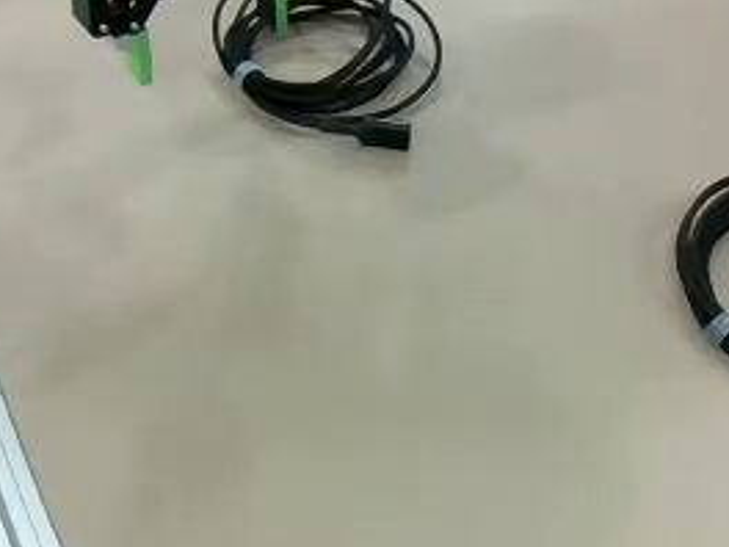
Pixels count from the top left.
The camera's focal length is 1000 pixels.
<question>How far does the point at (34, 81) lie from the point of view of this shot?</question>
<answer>The point at (34, 81) sits about 26.5 inches away.</answer>
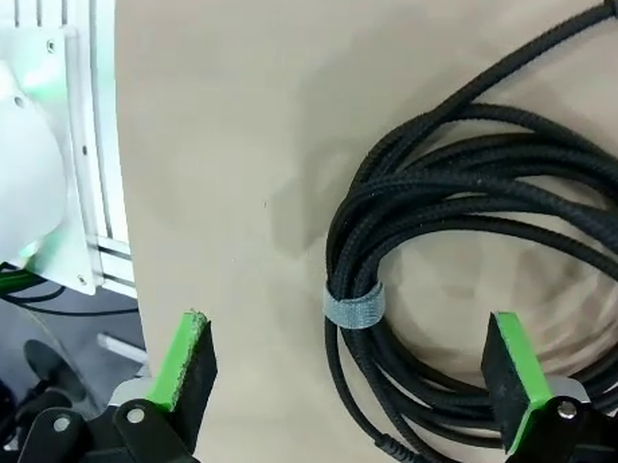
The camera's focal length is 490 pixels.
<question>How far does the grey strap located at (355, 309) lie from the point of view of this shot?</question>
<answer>The grey strap located at (355, 309) sits about 5.9 inches away.</answer>
